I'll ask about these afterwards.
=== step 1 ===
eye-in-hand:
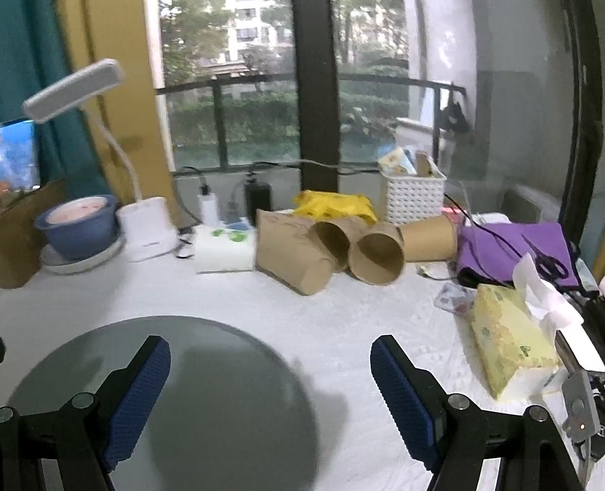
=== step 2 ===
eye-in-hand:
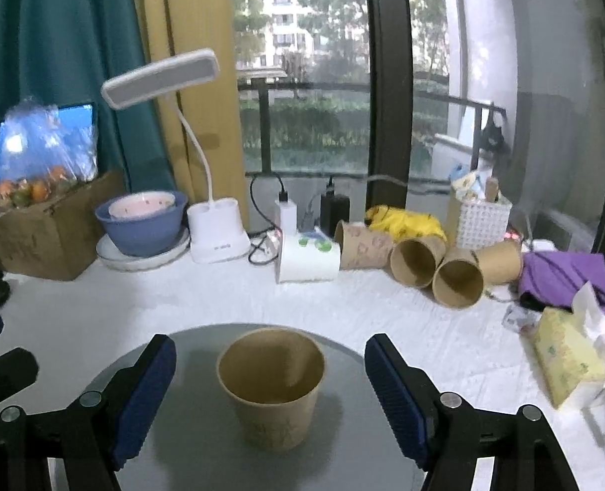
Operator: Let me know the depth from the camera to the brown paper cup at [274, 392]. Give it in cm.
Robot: Measured from the camera, the brown paper cup at [274, 392] is 23.3 cm away.
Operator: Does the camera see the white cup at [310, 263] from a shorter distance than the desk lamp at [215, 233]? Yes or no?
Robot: yes
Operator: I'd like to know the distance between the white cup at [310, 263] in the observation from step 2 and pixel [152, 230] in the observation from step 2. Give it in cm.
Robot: A straight line from the white cup at [310, 263] in the observation from step 2 to pixel [152, 230] in the observation from step 2 would be 24.7 cm long.
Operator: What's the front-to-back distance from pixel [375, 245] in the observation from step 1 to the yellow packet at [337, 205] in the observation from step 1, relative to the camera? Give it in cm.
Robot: Depth-wise, the yellow packet at [337, 205] in the observation from step 1 exceeds pixel [375, 245] in the observation from step 1 by 8.2 cm.
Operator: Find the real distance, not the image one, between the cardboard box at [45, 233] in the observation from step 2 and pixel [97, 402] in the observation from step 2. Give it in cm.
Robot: Straight-line distance, the cardboard box at [45, 233] in the observation from step 2 to pixel [97, 402] in the observation from step 2: 44.5 cm.
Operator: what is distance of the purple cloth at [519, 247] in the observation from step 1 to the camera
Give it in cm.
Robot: In camera coordinates, the purple cloth at [519, 247] in the observation from step 1 has a depth of 38.1 cm.
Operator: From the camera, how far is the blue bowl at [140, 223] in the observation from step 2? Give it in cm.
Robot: Along the camera's viewing axis, the blue bowl at [140, 223] in the observation from step 2 is 41.5 cm out.
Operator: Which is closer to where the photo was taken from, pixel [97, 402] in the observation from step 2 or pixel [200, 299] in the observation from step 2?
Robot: Between pixel [97, 402] in the observation from step 2 and pixel [200, 299] in the observation from step 2, the one that comes first in depth is pixel [97, 402] in the observation from step 2.
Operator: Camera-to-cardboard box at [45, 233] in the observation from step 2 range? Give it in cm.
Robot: The z-distance from the camera to the cardboard box at [45, 233] in the observation from step 2 is 34.8 cm.
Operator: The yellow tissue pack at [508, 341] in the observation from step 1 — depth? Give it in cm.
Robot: The camera is separated from the yellow tissue pack at [508, 341] in the observation from step 1 by 21.7 cm.
